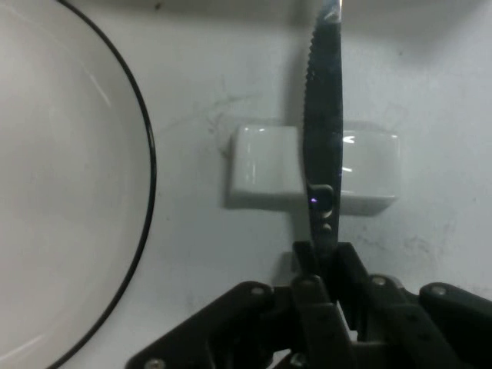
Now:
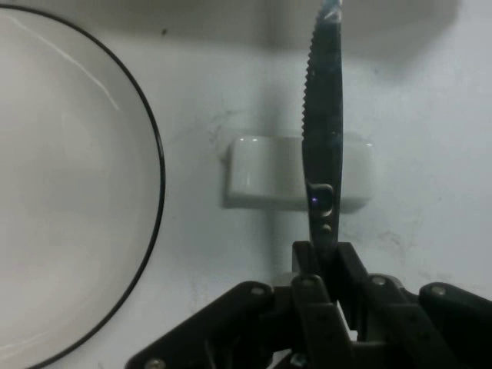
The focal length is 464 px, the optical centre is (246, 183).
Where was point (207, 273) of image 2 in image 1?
[204, 284]
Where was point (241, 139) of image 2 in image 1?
[246, 129]
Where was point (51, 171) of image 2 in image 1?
[26, 165]
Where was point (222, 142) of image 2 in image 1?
[223, 133]
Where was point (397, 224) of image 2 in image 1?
[425, 229]
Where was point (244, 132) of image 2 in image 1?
[248, 121]
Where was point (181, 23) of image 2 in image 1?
out of view
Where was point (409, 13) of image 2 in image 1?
out of view
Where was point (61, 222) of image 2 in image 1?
[37, 223]
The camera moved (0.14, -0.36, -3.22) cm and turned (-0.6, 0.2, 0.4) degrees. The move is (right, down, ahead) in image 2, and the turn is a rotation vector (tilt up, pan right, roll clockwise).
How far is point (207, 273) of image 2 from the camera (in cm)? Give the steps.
Same point in image 1: (204, 284)
Lens distortion: small
Corrected for the turn = (204, 284) rotated by (0.6, -0.2, -0.4) degrees = (203, 279)
Disparity in y = 279 − 273 = 6 px, too small to triangulate
Depth by eye ≈ 23.5 cm
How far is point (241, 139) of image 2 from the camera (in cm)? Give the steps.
Same point in image 1: (246, 129)
Lens distortion: small
Corrected for the turn = (246, 129) rotated by (0.6, -0.2, -0.4) degrees = (244, 124)
Disparity in y = 124 − 139 = -15 px
Pixels from centre = 124 − 183 = -59 px
Depth = (focal length × move down − pixels from centre × move ahead) / disparity = (464 × (-0.36) − (-59) × (-3.22)) / (-15) = (-167.04 − 189.98) / (-15) = -357.02 / (-15) = 23.8 cm
